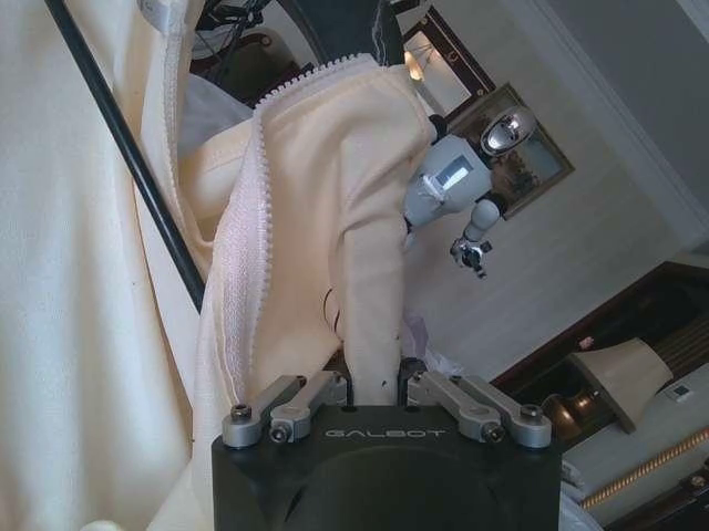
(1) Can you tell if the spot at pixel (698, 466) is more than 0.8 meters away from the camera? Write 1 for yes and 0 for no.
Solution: 1
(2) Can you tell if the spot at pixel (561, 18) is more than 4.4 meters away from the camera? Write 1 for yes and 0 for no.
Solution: 0
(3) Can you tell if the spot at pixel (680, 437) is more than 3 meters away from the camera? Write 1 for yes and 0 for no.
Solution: 0
